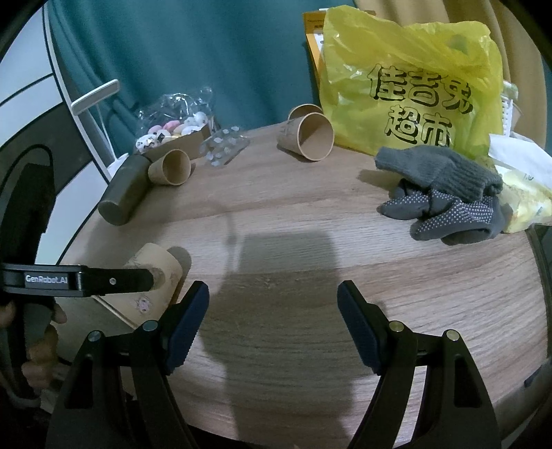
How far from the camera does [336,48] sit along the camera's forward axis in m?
0.229

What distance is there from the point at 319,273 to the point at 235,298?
0.255 feet

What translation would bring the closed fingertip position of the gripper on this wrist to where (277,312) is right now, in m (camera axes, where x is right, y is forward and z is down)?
(0.002, 0.032, 0.034)

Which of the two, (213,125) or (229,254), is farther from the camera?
(213,125)

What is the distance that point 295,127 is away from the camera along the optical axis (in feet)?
0.929

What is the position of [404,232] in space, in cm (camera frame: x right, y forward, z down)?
(12.7, 17.9, 0.6)

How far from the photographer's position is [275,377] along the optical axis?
123 mm

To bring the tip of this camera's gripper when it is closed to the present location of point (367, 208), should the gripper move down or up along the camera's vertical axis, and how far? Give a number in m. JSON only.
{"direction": "up", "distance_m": 0.055}

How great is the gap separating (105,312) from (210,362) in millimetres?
184

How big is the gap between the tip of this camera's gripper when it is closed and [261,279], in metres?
0.062

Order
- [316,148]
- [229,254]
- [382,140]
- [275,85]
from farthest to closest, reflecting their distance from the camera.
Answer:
[275,85]
[316,148]
[382,140]
[229,254]

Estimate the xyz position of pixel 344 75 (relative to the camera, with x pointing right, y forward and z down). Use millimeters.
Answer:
(108, 256, -232)

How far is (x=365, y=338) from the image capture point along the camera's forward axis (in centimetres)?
7.2

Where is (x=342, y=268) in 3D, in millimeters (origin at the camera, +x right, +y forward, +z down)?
(59, 174, 37)

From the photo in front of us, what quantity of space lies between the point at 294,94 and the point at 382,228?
41.1 centimetres

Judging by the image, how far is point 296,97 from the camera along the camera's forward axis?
44.8cm

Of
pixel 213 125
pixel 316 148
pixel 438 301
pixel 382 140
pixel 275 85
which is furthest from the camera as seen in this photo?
pixel 213 125

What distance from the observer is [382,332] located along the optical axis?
0.067 m

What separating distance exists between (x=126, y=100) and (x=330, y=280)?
2.293 feet

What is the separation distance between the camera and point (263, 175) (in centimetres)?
32.2

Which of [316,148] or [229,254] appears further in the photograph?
[316,148]

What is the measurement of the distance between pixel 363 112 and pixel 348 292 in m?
0.285

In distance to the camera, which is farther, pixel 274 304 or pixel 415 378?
pixel 274 304

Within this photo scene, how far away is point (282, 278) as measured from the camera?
184 millimetres

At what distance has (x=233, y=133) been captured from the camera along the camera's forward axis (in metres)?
0.385

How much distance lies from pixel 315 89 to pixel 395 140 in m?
0.280

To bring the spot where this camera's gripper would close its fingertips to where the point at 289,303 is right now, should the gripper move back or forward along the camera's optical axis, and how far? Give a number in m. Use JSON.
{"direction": "forward", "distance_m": 0.035}
